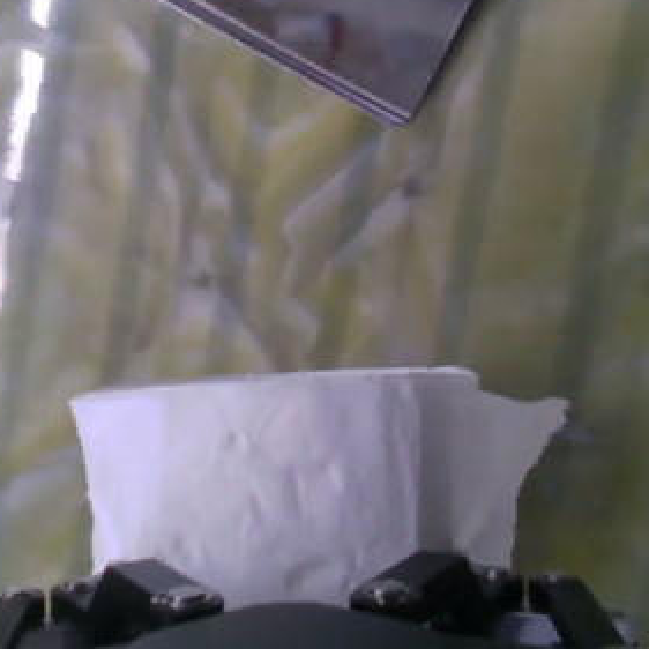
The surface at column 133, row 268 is 0 mm above the tabletop.
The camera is 346 mm above the tabletop.
